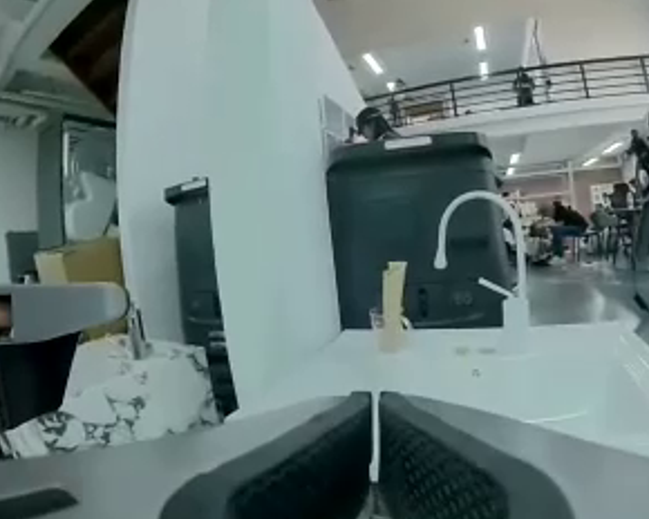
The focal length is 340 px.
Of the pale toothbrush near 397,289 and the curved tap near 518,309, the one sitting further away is the pale toothbrush.
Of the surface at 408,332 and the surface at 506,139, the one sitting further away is the surface at 506,139.
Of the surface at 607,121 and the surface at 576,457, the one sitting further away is the surface at 607,121.
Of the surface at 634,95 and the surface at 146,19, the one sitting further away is the surface at 634,95.
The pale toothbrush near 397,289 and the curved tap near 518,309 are 27 cm apart.
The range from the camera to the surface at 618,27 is 354 cm.
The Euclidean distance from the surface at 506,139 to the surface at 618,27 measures 284 cm.
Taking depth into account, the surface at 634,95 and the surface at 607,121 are 68 cm apart.
